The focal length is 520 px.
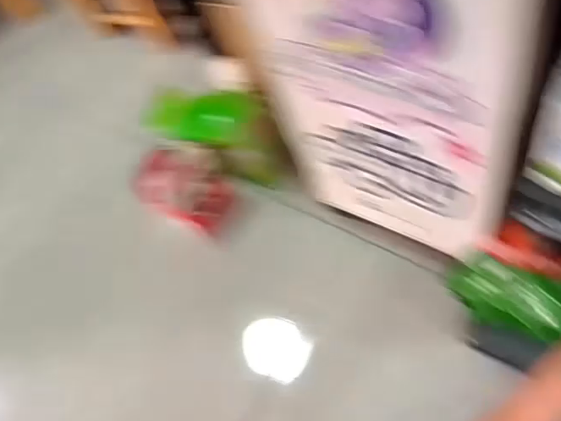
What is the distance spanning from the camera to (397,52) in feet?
1.442

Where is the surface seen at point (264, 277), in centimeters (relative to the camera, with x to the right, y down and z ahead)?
(-2.8, 11.5, 89.2)

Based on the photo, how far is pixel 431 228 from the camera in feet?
2.287

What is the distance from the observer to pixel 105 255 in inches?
38.23

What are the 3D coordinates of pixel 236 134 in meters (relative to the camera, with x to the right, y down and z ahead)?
(-0.080, -0.137, 0.925)

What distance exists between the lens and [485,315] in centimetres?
60.8

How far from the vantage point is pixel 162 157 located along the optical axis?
2.992 feet

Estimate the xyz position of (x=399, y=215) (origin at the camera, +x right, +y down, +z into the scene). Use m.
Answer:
(0.169, 0.006, 0.728)

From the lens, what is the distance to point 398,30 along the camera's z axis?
1.377 ft

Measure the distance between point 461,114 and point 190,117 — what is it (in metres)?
0.608

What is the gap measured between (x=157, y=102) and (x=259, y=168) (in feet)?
0.901

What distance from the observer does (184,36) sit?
1164 millimetres

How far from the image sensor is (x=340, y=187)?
756 millimetres

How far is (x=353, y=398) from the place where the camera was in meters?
0.843
